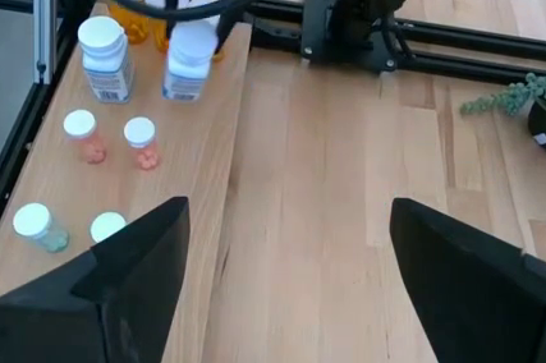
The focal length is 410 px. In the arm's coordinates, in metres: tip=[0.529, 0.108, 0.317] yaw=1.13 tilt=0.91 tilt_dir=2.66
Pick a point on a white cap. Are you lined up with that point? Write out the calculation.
White cap: at (141, 132)
Going straight down, the gripper lands at: (240, 340)
Gap right in the picture: about -0.093 m
Gap up in the picture: about 0.151 m
Picture right, in the arm's axes = (cos(yaw), sin(yaw)) = (cos(1.13), sin(1.13)) = (0.427, 0.904)
Picture up, in the arm's axes = (-sin(yaw), cos(yaw)) = (-0.904, 0.427)
Move = gap right * picture right + gap up * picture up = -0.093 * (0.427, 0.904) + 0.151 * (-0.904, 0.427) = (-0.176, -0.020) m
Goal = tip + move = (0.529, 0.108) + (-0.176, -0.020) = (0.353, 0.088) m
Distance to move = sqrt((-0.176)^2 + (-0.020)^2) = 0.177 m
Lined up (within 0.02 m)? 0.177 >= 0.02, so no
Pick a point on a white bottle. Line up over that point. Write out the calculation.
White bottle: at (101, 36)
Going straight down, the gripper lands at: (240, 340)
Gap right in the picture: about -0.136 m
Gap up in the picture: about 0.234 m
Picture right, in the arm's axes = (cos(yaw), sin(yaw)) = (cos(1.13), sin(1.13)) = (0.427, 0.904)
Picture up, in the arm's axes = (-sin(yaw), cos(yaw)) = (-0.904, 0.427)
Move = gap right * picture right + gap up * picture up = -0.136 * (0.427, 0.904) + 0.234 * (-0.904, 0.427) = (-0.270, -0.023) m
Goal = tip + move = (0.529, 0.108) + (-0.270, -0.023) = (0.259, 0.085) m
Distance to move = sqrt((-0.270)^2 + (-0.023)^2) = 0.271 m
Lined up before moving (within 0.02 m)? 0.271 >= 0.02, so no
